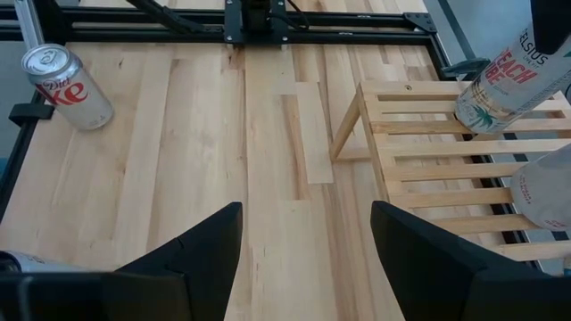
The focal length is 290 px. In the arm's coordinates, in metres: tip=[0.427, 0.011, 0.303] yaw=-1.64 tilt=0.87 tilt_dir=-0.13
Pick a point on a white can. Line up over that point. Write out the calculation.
White can: at (526, 75)
Going straight down, the gripper lands at: (274, 291)
Gap right in the picture ≈ 0.196 m
Gap up in the picture ≈ 0.142 m
Picture right, in the arm's axes = (cos(yaw), sin(yaw)) = (cos(-1.64), sin(-1.64)) = (-0.069, -0.998)
Picture up, in the arm's axes = (-sin(yaw), cos(yaw)) = (0.998, -0.069)
Move = gap right × picture right + gap up × picture up = 0.196 × (-0.069, -0.998) + 0.142 × (0.998, -0.069) = (0.128, -0.205) m
Target = tip + move = (0.427, 0.011) + (0.128, -0.205) = (0.555, -0.194) m
Length of the move = √(0.128² + (-0.205)²) = 0.242 m
Already lined up (within 0.02 m)? 0.242 ≥ 0.02, so no
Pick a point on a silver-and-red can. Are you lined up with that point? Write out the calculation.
Silver-and-red can: at (60, 78)
Going straight down, the gripper lands at: (274, 291)
Gap right in the picture ≈ -0.285 m
Gap up in the picture ≈ 0.236 m
Picture right, in the arm's axes = (cos(yaw), sin(yaw)) = (cos(-1.64), sin(-1.64)) = (-0.069, -0.998)
Picture up, in the arm's axes = (-sin(yaw), cos(yaw)) = (0.998, -0.069)
Move = gap right × picture right + gap up × picture up = -0.285 × (-0.069, -0.998) + 0.236 × (0.998, -0.069) = (0.255, 0.268) m
Target = tip + move = (0.427, 0.011) + (0.255, 0.268) = (0.682, 0.279) m
Length of the move = √(0.255² + 0.268²) = 0.370 m
Lined up (within 0.02 m)? 0.370 ≥ 0.02, so no
